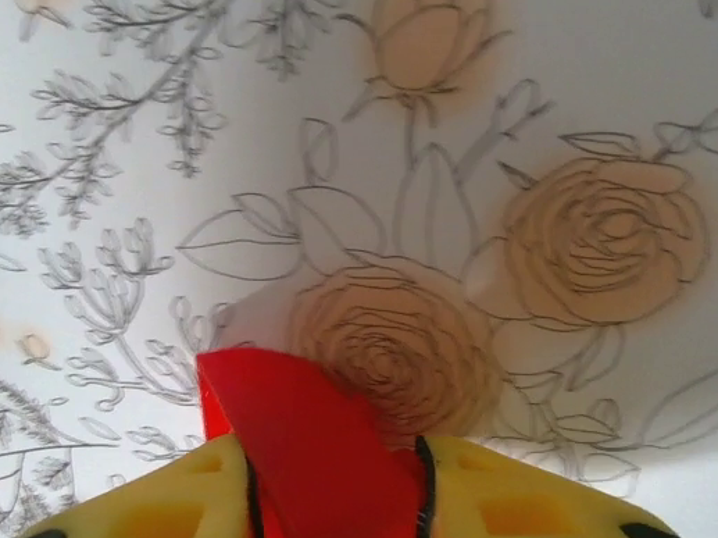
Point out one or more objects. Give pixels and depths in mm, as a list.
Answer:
- flowered cloth [553,93]: 74 mm

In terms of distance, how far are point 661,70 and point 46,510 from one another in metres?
0.186

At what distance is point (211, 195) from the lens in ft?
0.317

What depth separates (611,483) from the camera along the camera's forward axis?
0.310ft

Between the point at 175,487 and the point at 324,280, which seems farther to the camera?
the point at 324,280

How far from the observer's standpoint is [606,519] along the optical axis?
0.214 ft

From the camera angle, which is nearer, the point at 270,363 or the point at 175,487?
the point at 175,487

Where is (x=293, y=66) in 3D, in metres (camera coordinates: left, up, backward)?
(0.010, 0.031, -0.083)

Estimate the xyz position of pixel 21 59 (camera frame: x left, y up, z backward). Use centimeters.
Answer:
(6.4, 4.0, -9.8)

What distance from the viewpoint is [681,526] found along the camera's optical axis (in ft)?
0.307

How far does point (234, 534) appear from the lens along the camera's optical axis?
6.1 centimetres

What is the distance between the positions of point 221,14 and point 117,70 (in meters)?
0.024

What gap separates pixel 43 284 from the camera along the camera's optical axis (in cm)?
12.0

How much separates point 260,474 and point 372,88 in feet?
0.193

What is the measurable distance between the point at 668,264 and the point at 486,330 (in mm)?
28

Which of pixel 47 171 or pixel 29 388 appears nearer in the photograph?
pixel 47 171

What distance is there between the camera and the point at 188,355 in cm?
11.4

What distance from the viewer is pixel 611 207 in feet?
0.253
